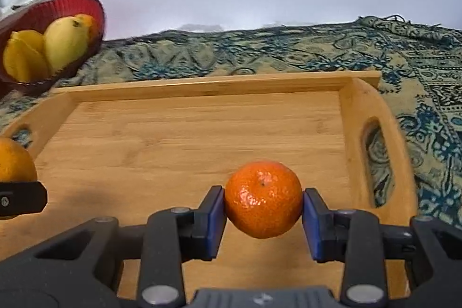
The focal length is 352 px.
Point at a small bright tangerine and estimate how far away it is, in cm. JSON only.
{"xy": [264, 199], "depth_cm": 13.0}
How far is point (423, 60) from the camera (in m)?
0.42
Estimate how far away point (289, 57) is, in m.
0.45
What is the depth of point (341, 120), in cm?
30.0
